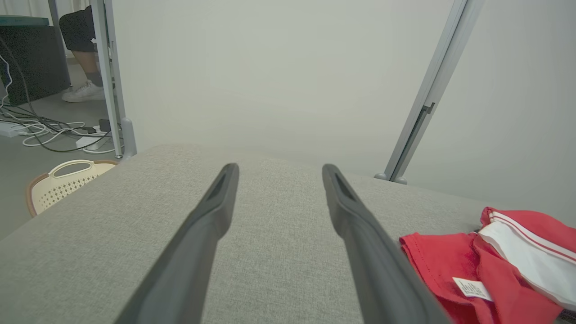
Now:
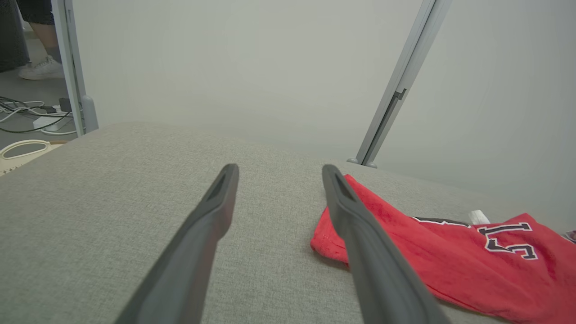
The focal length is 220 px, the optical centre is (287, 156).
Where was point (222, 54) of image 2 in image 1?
[252, 76]
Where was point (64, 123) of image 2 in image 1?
[103, 142]
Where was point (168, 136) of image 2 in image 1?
[208, 157]
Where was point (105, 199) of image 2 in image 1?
[160, 220]
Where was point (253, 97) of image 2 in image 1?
[280, 115]
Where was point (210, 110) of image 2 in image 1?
[239, 128]
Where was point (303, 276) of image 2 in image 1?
[350, 299]
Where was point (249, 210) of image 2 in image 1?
[292, 231]
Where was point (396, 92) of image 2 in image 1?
[424, 106]
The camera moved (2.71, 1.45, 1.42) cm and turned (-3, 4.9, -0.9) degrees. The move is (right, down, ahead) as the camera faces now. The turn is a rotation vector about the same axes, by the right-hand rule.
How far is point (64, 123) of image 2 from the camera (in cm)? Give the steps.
Same point in image 1: (103, 142)
Lens distortion: too large to triangulate
Depth by eye ≈ 100.6 cm
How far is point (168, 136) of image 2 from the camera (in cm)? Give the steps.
Same point in image 1: (208, 157)
Lens distortion: small
Without the rotation = (208, 157) rotated by (3, -4.9, 0.9) degrees = (186, 144)
Parallax in x = 186 − 168 = 18 px
Pixels from centre = 186 − 287 = -101 px
Depth = (focal length × move right − pixels from centre × move ahead) ÷ parallax = (220 × 2.71 − (-101) × 1.42) ÷ 18 = (596.2 − (-143.42)) ÷ 18 = 739.62 ÷ 18 = 41.1 cm
